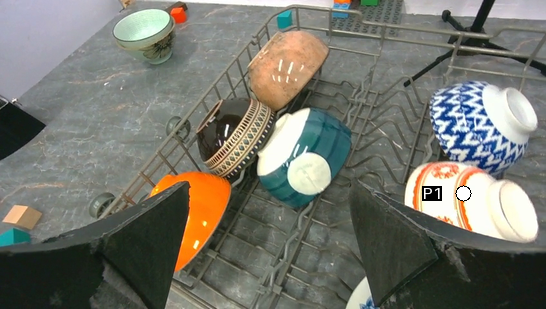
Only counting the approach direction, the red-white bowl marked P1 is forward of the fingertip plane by 3.8 cm.
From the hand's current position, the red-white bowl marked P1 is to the right.
